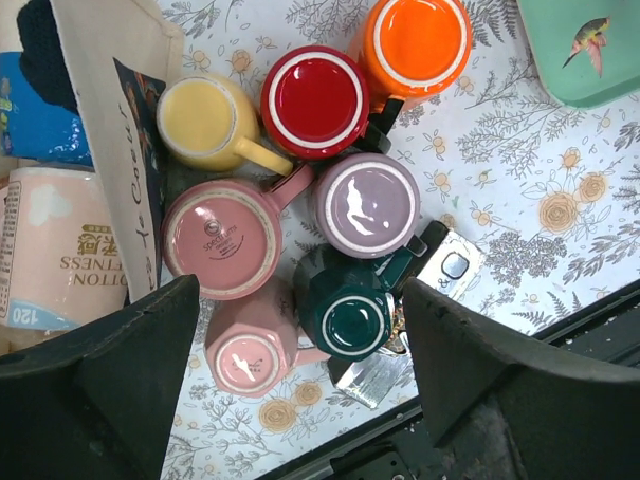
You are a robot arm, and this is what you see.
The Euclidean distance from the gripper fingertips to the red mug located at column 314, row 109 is 19.2cm.
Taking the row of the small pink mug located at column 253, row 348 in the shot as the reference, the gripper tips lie above it.
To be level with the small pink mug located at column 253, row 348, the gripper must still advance 4.9cm.
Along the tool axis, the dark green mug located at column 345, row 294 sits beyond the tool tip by 7.8cm.
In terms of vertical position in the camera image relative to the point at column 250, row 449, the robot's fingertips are further up.
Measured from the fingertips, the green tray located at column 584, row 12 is 41.8cm away.
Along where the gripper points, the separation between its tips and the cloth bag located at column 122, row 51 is 16.6cm.
